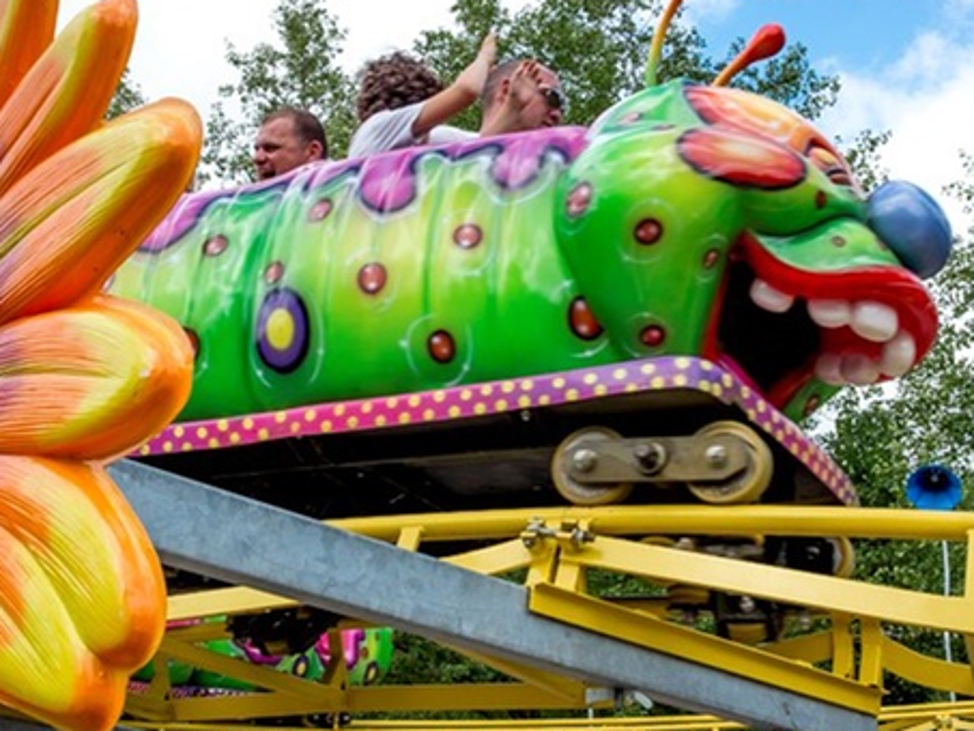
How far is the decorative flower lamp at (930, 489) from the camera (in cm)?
528.1
